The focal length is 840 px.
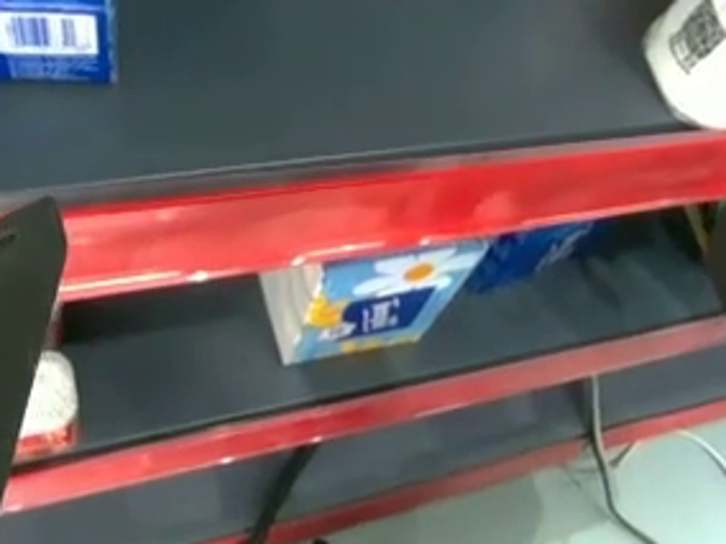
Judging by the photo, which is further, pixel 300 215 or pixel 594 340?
pixel 594 340

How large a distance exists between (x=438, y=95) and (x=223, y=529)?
83.0 centimetres

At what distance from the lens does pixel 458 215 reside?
40.9cm

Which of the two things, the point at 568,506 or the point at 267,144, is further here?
the point at 568,506

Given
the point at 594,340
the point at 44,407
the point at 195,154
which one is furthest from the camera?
the point at 594,340

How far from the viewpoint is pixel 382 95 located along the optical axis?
40.2 centimetres

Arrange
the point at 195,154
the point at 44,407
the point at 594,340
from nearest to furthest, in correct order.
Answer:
1. the point at 195,154
2. the point at 44,407
3. the point at 594,340

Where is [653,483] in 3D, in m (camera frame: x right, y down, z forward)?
(0.471, 0.345, 1.391)

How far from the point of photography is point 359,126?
1.281 feet

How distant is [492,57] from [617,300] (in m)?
0.536

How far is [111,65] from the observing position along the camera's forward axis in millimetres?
351

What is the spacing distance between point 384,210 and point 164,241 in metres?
0.101

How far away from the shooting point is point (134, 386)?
2.428 ft

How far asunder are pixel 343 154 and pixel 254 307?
0.438 metres

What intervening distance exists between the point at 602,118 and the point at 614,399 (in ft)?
3.020

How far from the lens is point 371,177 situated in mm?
387

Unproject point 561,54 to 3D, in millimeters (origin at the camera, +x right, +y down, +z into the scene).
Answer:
(103, -114, 444)

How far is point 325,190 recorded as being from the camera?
373 mm

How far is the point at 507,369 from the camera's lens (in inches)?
33.25

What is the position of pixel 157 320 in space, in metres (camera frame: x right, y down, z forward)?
(-0.190, 0.045, 0.772)

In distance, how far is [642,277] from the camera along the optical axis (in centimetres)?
92.6

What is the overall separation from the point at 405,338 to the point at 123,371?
25.9cm

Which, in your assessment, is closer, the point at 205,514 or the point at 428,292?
the point at 428,292
